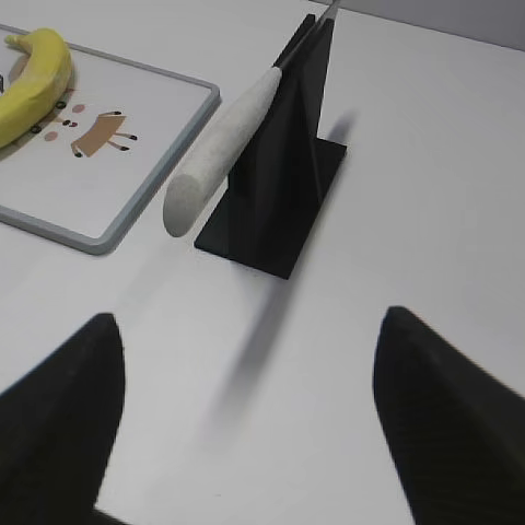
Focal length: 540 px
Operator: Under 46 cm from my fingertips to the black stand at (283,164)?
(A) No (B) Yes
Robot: (B) Yes
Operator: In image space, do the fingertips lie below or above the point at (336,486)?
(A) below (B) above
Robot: (B) above
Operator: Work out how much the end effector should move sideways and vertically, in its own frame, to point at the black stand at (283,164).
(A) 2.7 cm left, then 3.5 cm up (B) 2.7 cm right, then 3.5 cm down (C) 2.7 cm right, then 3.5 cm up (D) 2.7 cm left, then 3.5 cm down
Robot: (B) 2.7 cm right, then 3.5 cm down
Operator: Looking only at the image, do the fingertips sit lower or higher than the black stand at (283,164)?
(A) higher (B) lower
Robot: (B) lower
